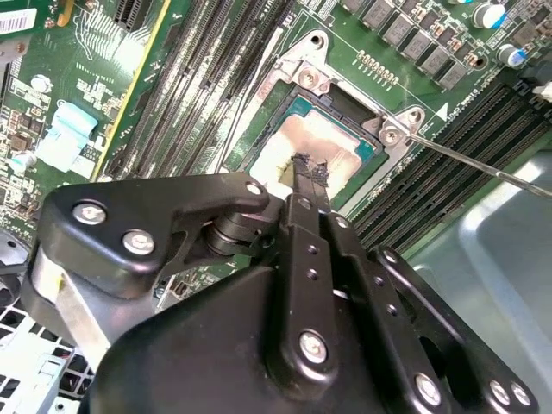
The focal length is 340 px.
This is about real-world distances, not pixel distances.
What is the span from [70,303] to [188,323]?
0.086 feet

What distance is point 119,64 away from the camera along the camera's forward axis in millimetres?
148

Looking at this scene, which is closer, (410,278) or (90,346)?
(90,346)

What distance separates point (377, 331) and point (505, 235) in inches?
4.95

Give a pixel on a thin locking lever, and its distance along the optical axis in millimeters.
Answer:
[474, 165], 119 millimeters

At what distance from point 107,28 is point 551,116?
0.19 m

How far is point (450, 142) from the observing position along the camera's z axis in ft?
0.52

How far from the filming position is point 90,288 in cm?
6.7

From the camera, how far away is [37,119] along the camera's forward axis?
0.536 ft

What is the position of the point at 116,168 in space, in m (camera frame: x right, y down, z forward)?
(-0.077, -0.018, 0.167)

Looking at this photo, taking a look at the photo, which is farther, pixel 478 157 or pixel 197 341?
pixel 478 157

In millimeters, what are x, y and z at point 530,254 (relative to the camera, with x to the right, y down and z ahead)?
(113, 22, 150)

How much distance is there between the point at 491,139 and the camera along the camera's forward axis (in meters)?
0.16

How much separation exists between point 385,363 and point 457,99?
0.13m

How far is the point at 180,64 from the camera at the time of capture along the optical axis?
0.472 ft

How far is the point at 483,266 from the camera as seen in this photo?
0.540ft

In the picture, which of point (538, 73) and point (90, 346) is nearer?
point (90, 346)

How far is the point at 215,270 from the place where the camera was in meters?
0.22
